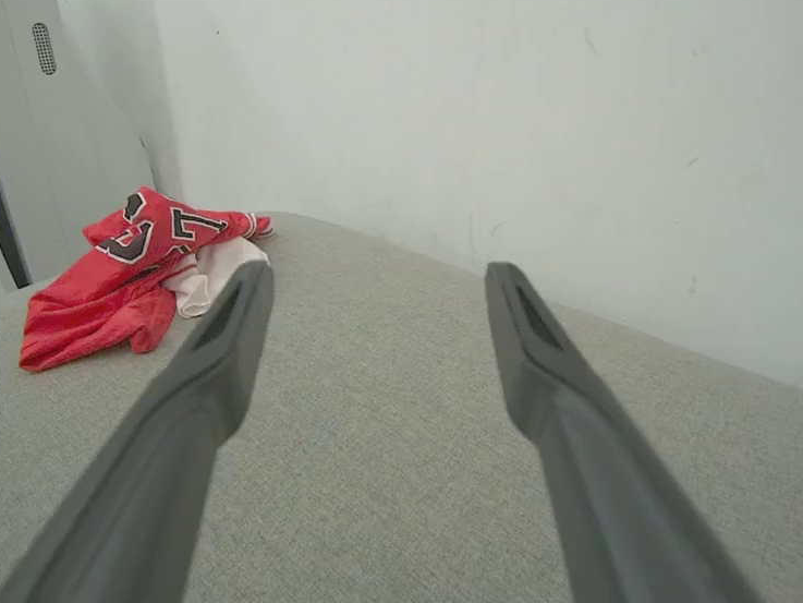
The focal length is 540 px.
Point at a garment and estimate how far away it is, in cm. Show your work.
Location: (106, 304)
Edges: (36, 370), (197, 211)
Size in the image = √((197 - 36)² + (370 - 211)²) = 226 px
True size ≈ 17.5 cm
Distance = focal length · true size / size in the image = 540 · 17.5 / 226 = 41.8 cm
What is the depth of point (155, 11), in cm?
103.7
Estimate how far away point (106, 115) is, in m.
1.063
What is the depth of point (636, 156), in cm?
54.7
